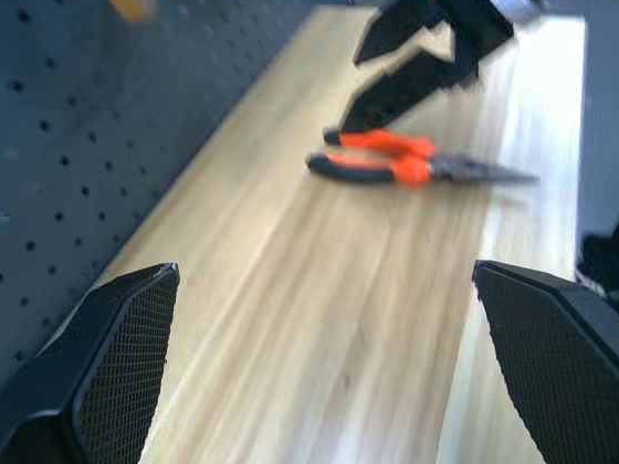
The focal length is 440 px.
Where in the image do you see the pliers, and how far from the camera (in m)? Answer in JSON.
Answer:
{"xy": [405, 169], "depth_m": 0.306}

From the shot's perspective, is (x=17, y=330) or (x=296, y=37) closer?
(x=17, y=330)

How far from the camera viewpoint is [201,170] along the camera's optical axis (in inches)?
13.64

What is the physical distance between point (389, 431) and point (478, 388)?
0.050m

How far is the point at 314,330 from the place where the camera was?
25.0 cm

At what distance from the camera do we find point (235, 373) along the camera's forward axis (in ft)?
0.788

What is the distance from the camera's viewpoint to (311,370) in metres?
0.236

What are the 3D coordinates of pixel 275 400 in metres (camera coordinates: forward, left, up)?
(0.229, 0.018, -0.089)

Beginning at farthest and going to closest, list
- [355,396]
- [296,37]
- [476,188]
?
[296,37] → [476,188] → [355,396]

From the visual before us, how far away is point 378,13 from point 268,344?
225 millimetres

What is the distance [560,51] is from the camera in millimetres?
384

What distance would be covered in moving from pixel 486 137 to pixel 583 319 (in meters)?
0.284

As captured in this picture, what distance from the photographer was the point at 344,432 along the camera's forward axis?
0.215 meters

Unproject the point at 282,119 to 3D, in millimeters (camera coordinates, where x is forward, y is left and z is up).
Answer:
(373, 23, 96)

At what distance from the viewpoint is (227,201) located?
32.1 centimetres

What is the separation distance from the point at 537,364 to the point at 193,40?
321 millimetres

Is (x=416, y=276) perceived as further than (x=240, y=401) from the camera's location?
Yes

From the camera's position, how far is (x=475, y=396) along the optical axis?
21.8cm
